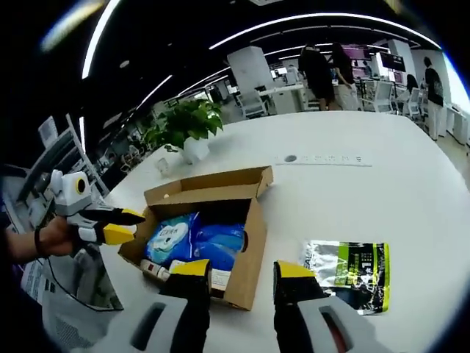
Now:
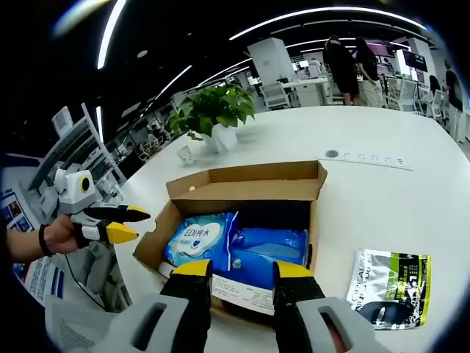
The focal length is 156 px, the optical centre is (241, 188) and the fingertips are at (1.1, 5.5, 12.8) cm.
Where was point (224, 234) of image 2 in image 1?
[188, 230]
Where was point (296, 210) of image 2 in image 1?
[241, 207]
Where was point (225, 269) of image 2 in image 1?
[188, 257]
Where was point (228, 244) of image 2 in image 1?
[190, 237]
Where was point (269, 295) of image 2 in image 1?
[220, 274]
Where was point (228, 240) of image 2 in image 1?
[190, 234]
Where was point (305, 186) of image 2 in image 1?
[250, 187]
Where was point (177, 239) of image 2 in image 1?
[154, 239]
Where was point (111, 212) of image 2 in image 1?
[107, 214]
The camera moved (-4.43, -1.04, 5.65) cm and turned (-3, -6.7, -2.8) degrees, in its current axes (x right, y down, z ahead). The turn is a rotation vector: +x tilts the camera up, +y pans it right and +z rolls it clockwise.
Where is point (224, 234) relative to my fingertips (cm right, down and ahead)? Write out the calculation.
Match in image 1: (188, 230)
Lens distortion: too large to triangulate
Depth by eye ~ 22.2 cm
Right of the camera ~ -2.5 cm
Down from the camera ~ 6.8 cm
From the fingertips = (right, down, depth) - fingertips = (-2.5, 6.8, 22.2) - (1.1, 5.5, 12.8) = (-3.6, 1.3, 9.4) cm
If I closed now, would that point be between the fingertips? no
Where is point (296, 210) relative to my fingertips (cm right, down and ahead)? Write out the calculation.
Match in image 1: (241, 207)
Lens distortion: too large to triangulate
Depth by eye ~ 19.6 cm
Right of the camera ~ 7.2 cm
Down from the camera ~ 2.9 cm
From the fingertips = (right, down, depth) - fingertips = (7.2, 2.9, 19.6) - (1.1, 5.5, 12.8) = (6.1, -2.6, 6.8) cm
If I closed now, would that point be between the fingertips? no
